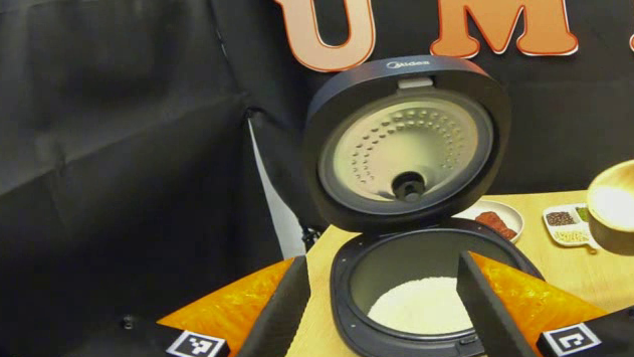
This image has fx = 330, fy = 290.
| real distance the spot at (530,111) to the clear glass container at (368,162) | Can't see any clear glass container |
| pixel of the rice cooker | (423,321) |
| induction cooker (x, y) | Induction cooker not visible |
